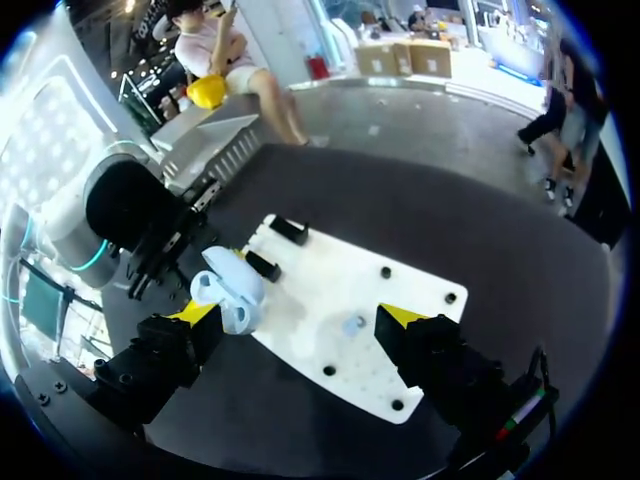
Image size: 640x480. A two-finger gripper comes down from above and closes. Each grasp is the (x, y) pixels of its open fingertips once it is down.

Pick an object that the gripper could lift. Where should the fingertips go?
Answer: [[284, 247], [299, 223]]

